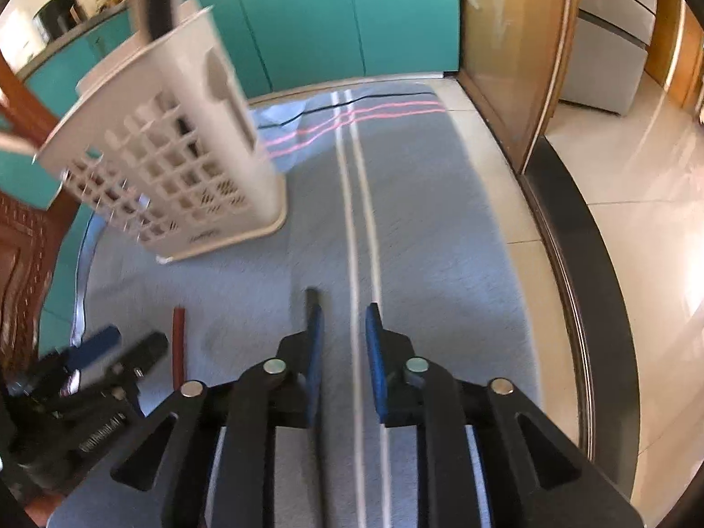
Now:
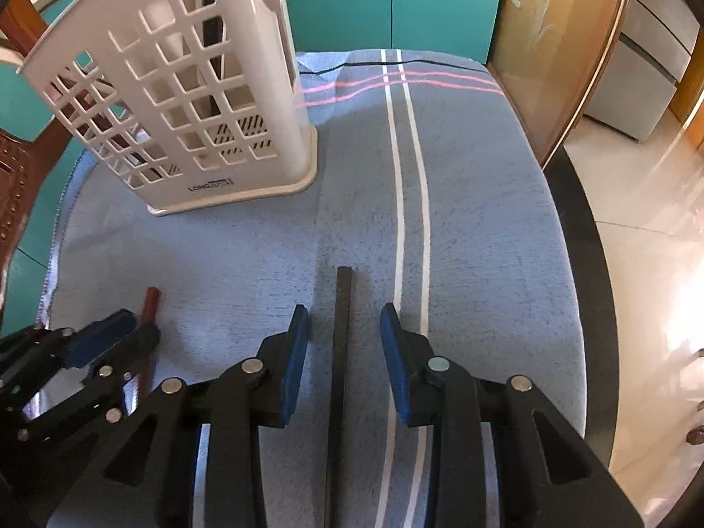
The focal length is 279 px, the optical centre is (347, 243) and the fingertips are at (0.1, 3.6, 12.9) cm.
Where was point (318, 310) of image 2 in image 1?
[293, 325]
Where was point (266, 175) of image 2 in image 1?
[245, 223]
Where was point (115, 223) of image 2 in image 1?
[129, 274]
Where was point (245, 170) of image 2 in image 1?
[228, 221]
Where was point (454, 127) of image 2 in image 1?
[396, 154]
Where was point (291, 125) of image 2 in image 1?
[256, 182]
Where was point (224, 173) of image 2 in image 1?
[213, 225]
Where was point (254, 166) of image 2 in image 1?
[234, 217]
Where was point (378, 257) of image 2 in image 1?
[337, 277]
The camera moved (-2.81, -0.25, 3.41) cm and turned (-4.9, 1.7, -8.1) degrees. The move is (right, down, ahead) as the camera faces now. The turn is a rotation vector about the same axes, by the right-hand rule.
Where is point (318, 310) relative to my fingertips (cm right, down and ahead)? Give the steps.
Match in image 1: (293, 325)
Lens distortion: too large to triangulate
Estimated depth ≈ 12.5 cm
Right of the camera = (x − centre x) × depth ÷ focal length = (318 − 347) × 12.5 ÷ 279 = -1.3 cm
Down from the camera = (y − centre y) × depth ÷ focal length = (310 − 243) × 12.5 ÷ 279 = 3.0 cm
From the fingertips = (right, down, depth) − fingertips = (-1.3, 3.0, 12.5) − (0.1, 3.6, 12.9) = (-1.4, -0.6, -0.4) cm
Would the fingertips close on that exact spot? yes
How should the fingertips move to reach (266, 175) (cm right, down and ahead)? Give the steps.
Match in image 1: (245, 223)
Lens distortion: too large to triangulate
Estimated depth ≈ 14.7 cm
Right of the camera ≈ -4.5 cm
Down from the camera ≈ -3.7 cm
From the fingertips = (right, down, depth) − fingertips = (-4.5, -3.7, 14.7) − (0.1, 3.6, 12.9) = (-4.6, -7.3, 1.8) cm
Would the fingertips close on that exact spot? no
